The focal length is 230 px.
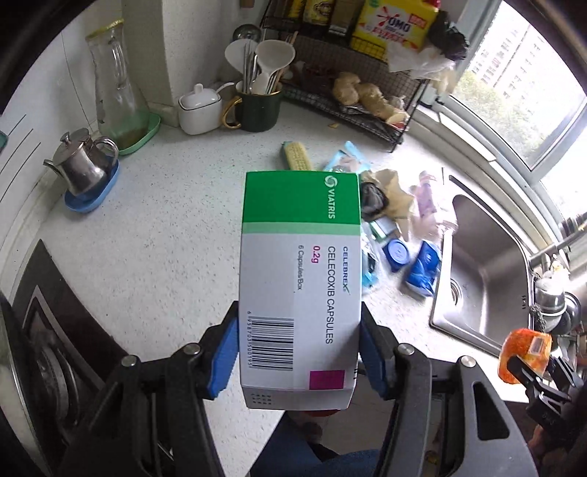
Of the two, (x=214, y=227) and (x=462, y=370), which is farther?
(x=214, y=227)

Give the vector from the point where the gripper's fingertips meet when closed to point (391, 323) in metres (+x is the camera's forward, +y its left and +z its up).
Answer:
(0.138, -0.126, -0.068)

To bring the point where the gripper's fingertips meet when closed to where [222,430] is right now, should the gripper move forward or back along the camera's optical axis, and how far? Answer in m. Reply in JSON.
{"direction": "forward", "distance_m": 0.052}

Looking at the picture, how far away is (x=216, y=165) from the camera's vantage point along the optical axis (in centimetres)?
33.8

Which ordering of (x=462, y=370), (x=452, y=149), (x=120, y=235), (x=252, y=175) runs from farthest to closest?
(x=452, y=149) > (x=120, y=235) > (x=252, y=175) > (x=462, y=370)

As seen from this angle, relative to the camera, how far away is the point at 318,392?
0.265 ft

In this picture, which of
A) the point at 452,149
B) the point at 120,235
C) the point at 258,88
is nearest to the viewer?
the point at 120,235

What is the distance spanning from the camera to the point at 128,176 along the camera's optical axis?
30.1 cm

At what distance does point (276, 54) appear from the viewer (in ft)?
0.947

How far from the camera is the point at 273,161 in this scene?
361mm

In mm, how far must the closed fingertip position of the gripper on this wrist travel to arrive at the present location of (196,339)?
167

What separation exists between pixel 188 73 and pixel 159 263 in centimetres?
36.1

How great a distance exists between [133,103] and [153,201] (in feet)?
0.651

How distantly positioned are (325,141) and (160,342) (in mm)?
438

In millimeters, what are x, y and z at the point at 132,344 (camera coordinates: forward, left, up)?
(203, 203, -122)

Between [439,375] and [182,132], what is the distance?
492 millimetres

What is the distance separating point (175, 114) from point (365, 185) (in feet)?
1.245

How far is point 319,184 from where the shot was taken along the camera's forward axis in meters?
0.088

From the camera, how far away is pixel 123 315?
0.707 feet

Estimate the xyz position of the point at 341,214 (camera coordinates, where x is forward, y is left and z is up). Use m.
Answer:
(0.086, -0.018, 0.013)

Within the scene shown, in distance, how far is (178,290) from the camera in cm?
24.7

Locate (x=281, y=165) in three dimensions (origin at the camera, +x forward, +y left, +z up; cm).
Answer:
(36.2, 2.5, 13.6)

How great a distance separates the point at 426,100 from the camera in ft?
1.444

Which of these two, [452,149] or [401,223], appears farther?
[452,149]

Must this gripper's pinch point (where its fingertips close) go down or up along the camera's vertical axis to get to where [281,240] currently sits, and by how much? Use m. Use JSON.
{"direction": "up", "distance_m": 0.037}

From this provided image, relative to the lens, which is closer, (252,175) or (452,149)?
(252,175)

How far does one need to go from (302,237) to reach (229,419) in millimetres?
241
